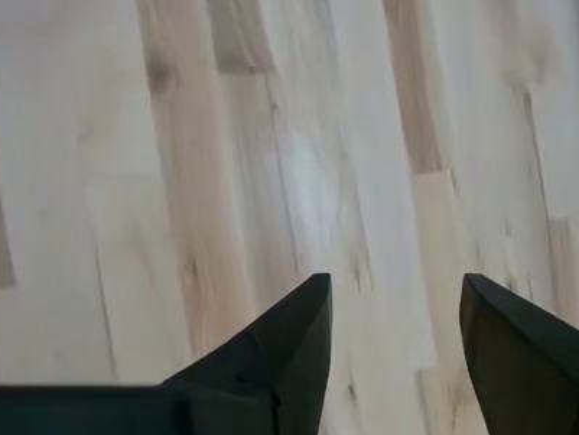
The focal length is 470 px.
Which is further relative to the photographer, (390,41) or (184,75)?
(390,41)

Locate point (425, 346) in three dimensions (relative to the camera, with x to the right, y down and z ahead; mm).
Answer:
(105, 99, 351)

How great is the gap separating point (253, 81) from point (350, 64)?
74mm

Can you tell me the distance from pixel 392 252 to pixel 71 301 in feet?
0.698

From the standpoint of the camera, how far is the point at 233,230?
1.049ft

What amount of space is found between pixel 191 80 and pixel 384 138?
143 mm

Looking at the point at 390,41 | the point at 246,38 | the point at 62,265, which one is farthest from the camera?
the point at 390,41

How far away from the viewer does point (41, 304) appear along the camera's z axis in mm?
292

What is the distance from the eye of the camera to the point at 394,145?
0.351 m

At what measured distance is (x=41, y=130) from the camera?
0.970 ft

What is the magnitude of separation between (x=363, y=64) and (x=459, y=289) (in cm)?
19.1

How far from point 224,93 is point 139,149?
66 millimetres

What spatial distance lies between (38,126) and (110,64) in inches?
2.21

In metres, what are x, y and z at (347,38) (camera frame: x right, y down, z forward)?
(0.044, -0.133, 0.344)

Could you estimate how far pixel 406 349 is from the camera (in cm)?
34.7

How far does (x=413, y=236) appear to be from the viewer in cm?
35.2

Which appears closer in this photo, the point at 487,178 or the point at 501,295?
the point at 501,295

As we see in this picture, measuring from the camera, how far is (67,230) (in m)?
0.297

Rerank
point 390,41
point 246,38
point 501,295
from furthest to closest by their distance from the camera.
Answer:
1. point 390,41
2. point 246,38
3. point 501,295

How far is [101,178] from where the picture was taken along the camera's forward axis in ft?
0.992

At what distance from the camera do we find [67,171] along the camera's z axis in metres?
0.298

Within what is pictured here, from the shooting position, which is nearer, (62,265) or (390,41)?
(62,265)

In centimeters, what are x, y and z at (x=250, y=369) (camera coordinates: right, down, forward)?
(-0.5, 2.1, 6.5)
